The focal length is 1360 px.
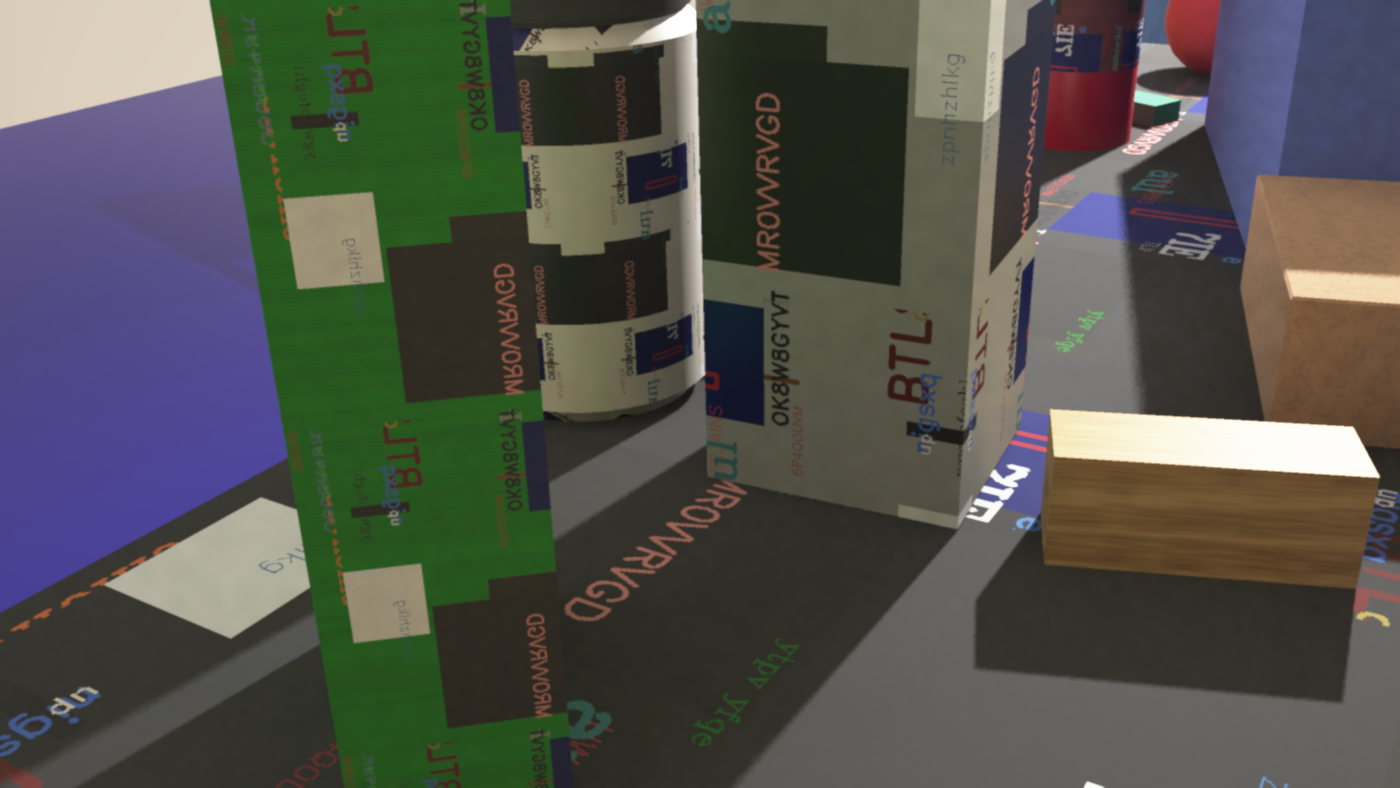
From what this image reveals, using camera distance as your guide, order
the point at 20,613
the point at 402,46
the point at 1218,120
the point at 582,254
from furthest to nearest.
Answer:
the point at 1218,120 > the point at 582,254 > the point at 20,613 > the point at 402,46

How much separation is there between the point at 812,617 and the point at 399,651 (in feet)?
0.393

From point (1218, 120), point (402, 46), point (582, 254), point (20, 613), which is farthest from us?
point (1218, 120)

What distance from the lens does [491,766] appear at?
252 mm

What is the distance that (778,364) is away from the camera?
366 mm

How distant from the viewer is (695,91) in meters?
0.403

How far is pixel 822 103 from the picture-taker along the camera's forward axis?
33.1cm

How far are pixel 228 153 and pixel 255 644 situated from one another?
13.778ft

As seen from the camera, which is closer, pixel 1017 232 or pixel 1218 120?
pixel 1017 232

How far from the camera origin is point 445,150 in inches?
8.02

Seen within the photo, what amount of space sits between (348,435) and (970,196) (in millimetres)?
168

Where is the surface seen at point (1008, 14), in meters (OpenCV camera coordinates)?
(0.072, -0.089, 0.320)

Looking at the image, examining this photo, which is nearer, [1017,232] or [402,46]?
[402,46]

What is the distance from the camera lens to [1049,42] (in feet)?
1.195

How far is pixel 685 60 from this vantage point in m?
0.394

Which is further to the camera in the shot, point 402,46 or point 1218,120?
point 1218,120

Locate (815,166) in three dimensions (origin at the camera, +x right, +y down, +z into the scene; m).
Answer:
(0.029, -0.056, 0.338)

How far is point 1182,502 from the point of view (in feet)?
1.088

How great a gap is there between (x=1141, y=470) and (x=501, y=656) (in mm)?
169

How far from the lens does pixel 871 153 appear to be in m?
0.331

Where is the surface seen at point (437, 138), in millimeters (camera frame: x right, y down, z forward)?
(-39, -38, 203)

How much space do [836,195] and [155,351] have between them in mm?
2703
